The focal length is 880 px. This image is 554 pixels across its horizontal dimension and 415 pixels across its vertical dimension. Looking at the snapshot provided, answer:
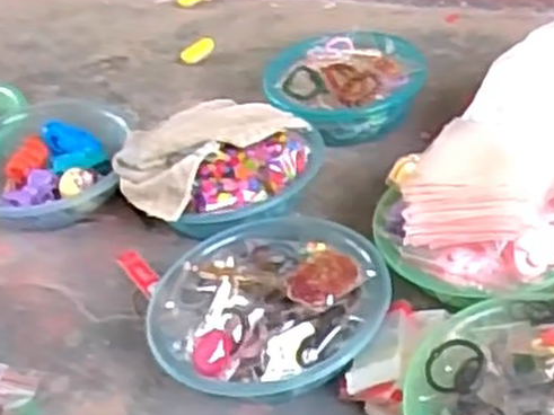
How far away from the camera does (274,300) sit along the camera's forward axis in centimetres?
86.4

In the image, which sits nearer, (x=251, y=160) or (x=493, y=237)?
(x=493, y=237)

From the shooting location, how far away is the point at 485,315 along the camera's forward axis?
822mm

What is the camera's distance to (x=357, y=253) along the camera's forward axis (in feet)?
2.988

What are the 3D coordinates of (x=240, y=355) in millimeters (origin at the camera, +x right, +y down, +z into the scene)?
(-33, 140, 850)

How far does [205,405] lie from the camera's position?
87.5cm

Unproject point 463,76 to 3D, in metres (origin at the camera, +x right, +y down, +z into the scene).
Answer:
(0.279, -0.197, 1.296)

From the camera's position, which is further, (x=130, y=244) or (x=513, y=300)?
(x=130, y=244)

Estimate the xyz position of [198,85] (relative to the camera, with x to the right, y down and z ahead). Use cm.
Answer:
(-12.2, -19.1, 138.7)

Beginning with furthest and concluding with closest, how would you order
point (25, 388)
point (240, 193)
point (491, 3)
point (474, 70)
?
point (491, 3) → point (474, 70) → point (240, 193) → point (25, 388)

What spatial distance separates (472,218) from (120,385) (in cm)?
39.4

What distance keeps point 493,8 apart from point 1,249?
88.0cm

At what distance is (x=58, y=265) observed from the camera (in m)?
1.095

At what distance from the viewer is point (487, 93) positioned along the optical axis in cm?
109.1

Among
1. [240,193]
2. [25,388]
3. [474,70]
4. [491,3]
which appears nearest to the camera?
[25,388]

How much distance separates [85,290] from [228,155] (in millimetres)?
226

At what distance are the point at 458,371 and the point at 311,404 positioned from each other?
0.156m

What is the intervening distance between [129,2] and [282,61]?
1.884ft

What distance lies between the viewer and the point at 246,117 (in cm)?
108.7

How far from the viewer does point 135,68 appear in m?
1.496

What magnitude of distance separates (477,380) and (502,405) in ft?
0.111

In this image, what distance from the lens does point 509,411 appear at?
2.387 ft
